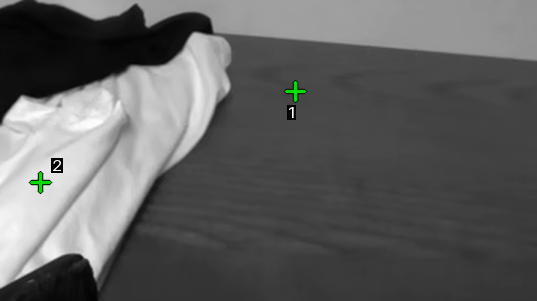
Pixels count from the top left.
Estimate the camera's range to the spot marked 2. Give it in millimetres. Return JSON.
{"value_mm": 311}
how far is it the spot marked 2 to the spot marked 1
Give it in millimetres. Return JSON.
{"value_mm": 266}
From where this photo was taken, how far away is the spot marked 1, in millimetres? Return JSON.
{"value_mm": 504}
